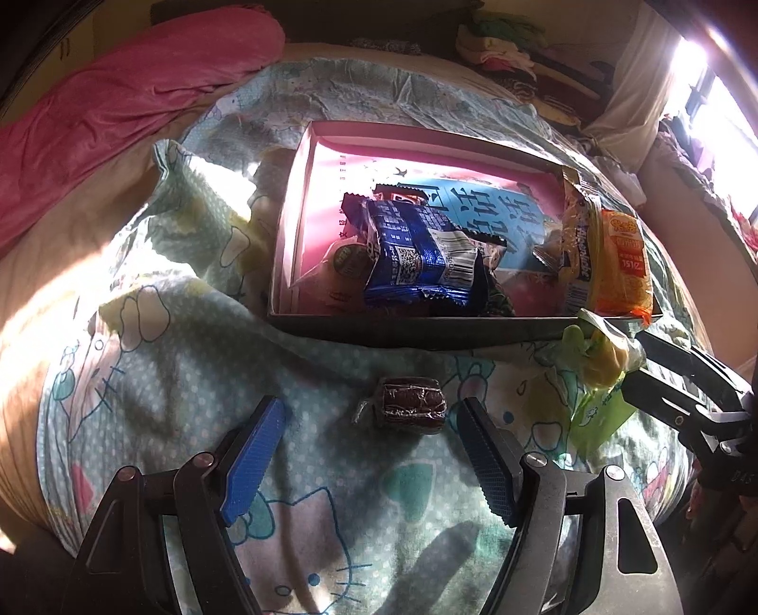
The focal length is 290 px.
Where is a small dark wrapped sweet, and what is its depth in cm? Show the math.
Position in the image: (409, 403)
Edge pixels: (371, 399), (446, 408)
Size in pixels = √((446 - 371)² + (408 - 399)²) = 76 px
True size ≈ 3.3 cm
Depth = focal length × true size / size in pixels = 290 × 3.3 / 76 = 12.6 cm
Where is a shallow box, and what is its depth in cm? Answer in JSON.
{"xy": [426, 332], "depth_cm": 13.2}
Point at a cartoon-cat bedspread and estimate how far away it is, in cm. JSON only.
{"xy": [156, 379], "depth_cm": 11.6}
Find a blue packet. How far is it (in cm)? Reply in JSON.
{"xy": [411, 250], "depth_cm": 11.6}
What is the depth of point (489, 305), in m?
0.142
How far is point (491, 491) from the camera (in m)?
0.076
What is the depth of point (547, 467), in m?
0.067
